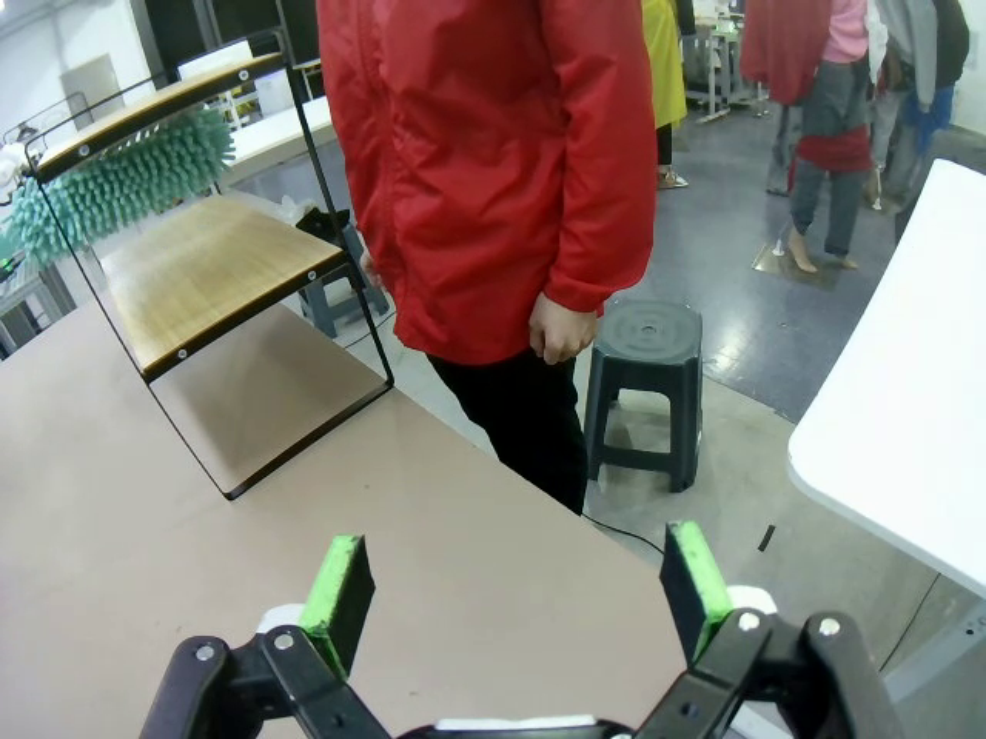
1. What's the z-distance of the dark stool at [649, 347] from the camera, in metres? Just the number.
1.272
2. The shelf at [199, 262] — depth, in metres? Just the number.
0.518
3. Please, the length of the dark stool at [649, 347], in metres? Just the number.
0.441
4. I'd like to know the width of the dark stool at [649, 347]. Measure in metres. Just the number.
0.277
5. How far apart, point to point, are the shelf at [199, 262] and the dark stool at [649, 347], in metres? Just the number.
1.014
